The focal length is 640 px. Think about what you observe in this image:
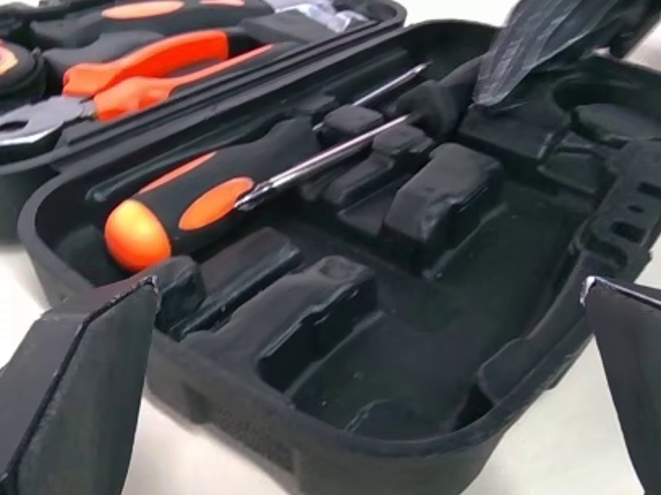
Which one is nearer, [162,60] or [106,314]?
[106,314]

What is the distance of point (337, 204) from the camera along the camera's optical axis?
0.665ft

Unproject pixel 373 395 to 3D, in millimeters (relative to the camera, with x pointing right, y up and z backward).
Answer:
(10, -35, -152)

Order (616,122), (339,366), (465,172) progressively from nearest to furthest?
1. (339,366)
2. (465,172)
3. (616,122)

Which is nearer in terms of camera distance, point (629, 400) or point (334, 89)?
point (629, 400)

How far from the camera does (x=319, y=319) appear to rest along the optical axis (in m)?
0.157

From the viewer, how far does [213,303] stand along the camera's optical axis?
0.166 m

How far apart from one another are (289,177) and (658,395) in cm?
14.1

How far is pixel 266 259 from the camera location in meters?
0.180

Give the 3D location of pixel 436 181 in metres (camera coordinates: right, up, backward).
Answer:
(0.033, 0.020, -0.201)

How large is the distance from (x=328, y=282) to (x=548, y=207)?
10.1cm

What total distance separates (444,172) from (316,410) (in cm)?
9.4

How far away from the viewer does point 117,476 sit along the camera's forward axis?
0.081m

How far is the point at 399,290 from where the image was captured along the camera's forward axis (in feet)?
0.603

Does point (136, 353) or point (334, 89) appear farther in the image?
point (334, 89)

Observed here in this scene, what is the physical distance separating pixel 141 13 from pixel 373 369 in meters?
0.223

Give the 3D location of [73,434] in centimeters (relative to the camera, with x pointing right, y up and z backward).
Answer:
(-2.8, -2.0, -6.8)

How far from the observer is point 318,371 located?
0.157m

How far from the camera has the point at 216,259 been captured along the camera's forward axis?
0.588 feet

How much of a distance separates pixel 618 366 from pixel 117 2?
12.07 inches

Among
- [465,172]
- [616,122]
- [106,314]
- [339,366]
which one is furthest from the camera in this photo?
[616,122]

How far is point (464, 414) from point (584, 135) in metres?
0.151

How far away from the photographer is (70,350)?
0.236ft
